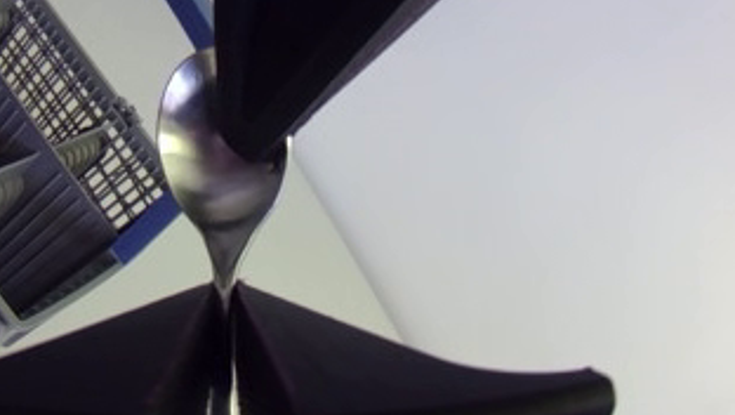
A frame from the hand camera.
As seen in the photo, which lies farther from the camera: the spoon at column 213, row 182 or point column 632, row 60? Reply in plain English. In terms of distance to the camera, between the spoon at column 213, row 182 and point column 632, row 60 the larger belongs to point column 632, row 60.
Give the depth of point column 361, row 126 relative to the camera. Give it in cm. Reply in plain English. The distance from the camera to point column 361, row 126 is 78.0 cm.
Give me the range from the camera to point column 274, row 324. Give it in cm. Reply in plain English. Point column 274, row 324 sits 7.7 cm from the camera.
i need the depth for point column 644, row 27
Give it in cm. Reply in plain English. The distance from the camera to point column 644, row 27 comes out to 66.2 cm.
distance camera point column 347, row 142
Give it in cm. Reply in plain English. Relative to the camera, point column 347, row 142 sits at a depth of 78.7 cm.
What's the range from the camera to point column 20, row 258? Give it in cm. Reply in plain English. Point column 20, row 258 is at a depth of 22.1 cm.
